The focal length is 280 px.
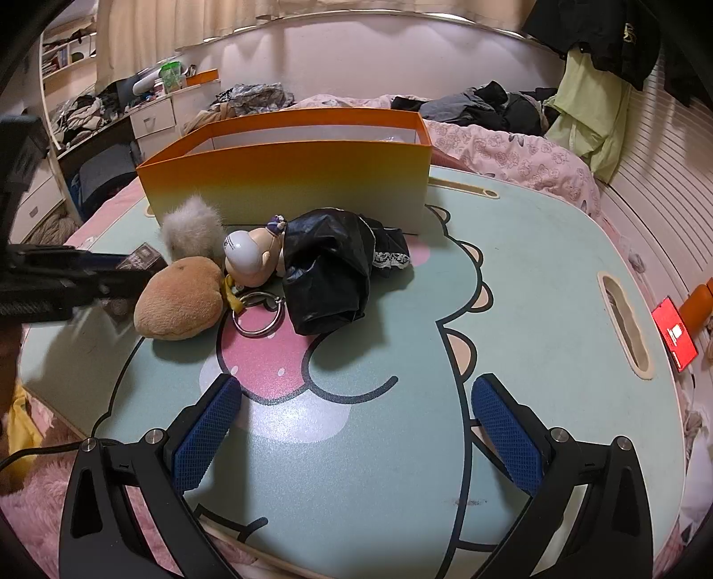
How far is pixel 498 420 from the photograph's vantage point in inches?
3.11

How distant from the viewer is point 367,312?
13.8cm

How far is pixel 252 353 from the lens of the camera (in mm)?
122

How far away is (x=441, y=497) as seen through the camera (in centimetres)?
7.9

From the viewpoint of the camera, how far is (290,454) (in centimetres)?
9.1

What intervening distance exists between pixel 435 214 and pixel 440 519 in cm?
20.2

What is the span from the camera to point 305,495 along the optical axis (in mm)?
80

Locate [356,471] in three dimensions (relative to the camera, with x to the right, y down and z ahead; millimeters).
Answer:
(1, 64, 87)

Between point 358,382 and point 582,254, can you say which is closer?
point 358,382

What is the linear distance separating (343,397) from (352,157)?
0.413 feet

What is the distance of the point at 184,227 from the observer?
133 millimetres

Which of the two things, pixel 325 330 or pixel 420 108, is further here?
pixel 420 108

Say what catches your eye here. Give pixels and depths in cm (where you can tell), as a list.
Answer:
- small figure keychain (250, 258): 12.7 cm
- container (285, 178): 15.6 cm
- black cloth (330, 276): 10.2 cm
- red-lit phone (675, 334)

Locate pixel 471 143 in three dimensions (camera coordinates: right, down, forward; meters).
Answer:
(0.277, -0.370, 0.529)

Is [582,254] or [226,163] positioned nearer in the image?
[226,163]

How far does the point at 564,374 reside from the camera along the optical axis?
0.109m

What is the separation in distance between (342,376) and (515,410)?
0.072 m

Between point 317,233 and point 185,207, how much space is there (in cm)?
10.1
